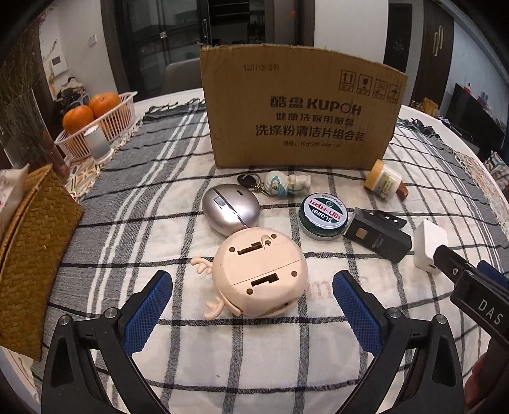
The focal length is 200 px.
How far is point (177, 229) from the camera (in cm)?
19.3
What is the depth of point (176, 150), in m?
0.286
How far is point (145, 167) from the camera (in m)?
0.263
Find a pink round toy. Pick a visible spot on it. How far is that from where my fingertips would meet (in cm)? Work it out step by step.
Where the fingertips would meet: pixel (252, 267), depth: about 13.1 cm
Pink round toy: pixel (259, 274), depth: about 12.6 cm
Forward = object depth - fingertip depth = 12.6 - 13.1 = -0.5 cm
Right of the fingertips: about 0.5 cm
Down from the fingertips: about 0.3 cm
Total distance = sqrt(forward^2 + right^2 + down^2) = sqrt((-0.5)^2 + 0.5^2 + 0.3^2) = 0.8 cm
